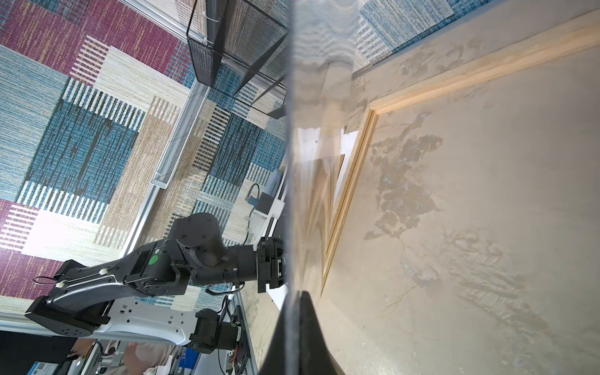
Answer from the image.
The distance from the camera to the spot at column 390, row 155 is 0.352m.
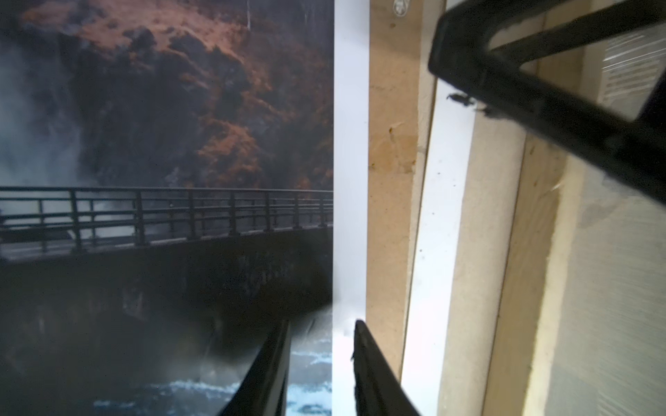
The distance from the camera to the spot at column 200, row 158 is 0.094m.
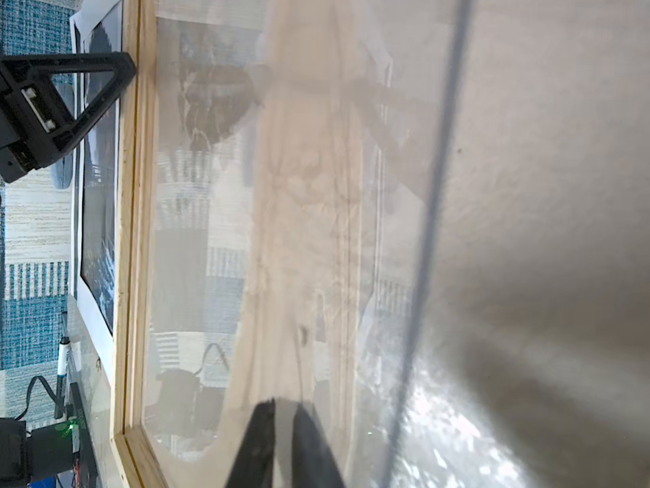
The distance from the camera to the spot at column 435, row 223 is 0.105m.
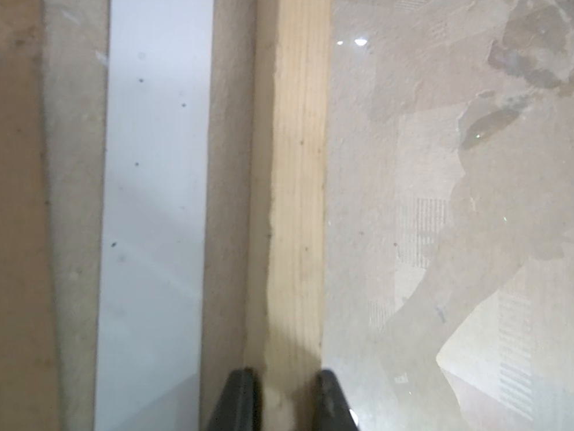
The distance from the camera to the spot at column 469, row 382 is 0.134m.
